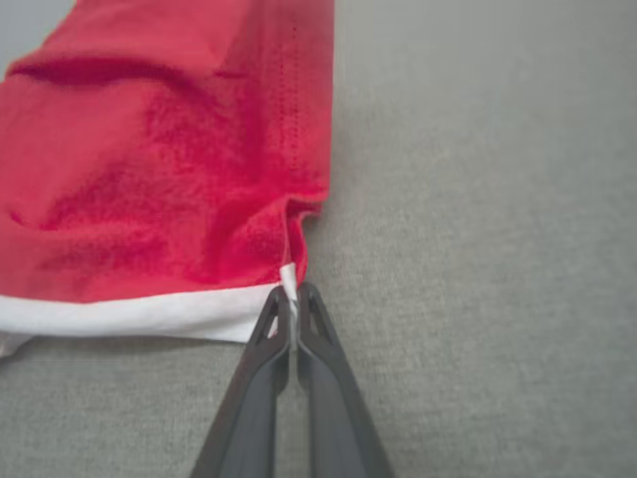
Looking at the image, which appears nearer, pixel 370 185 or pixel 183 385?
pixel 183 385

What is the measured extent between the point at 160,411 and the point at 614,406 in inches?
5.04

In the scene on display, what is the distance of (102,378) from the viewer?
11.3cm

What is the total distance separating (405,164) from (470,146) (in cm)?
2.5

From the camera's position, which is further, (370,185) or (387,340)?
(370,185)

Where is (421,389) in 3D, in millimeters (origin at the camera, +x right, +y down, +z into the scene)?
(29, 42, 91)

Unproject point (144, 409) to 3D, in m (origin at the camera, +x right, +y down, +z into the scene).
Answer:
(-0.060, 0.059, 0.104)

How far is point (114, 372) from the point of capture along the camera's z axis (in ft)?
0.371

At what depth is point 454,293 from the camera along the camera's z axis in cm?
10.3

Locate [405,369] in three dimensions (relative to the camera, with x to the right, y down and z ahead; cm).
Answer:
(2.5, 3.8, 9.4)

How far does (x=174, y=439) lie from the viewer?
9.7 cm

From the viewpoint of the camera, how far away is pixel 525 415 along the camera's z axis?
0.272 feet

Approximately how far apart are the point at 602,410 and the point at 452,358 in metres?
0.035

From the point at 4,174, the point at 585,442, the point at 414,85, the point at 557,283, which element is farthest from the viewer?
the point at 414,85

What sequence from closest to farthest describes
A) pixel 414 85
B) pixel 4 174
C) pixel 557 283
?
1. pixel 557 283
2. pixel 4 174
3. pixel 414 85

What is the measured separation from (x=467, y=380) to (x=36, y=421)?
0.154 m

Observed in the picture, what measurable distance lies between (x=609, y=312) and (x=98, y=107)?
19.2 centimetres

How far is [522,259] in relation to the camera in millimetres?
105

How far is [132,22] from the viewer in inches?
5.71

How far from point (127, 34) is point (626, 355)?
21.1 cm

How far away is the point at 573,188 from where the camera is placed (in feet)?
0.377

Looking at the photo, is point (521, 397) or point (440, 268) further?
point (440, 268)

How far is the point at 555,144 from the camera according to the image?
127 mm
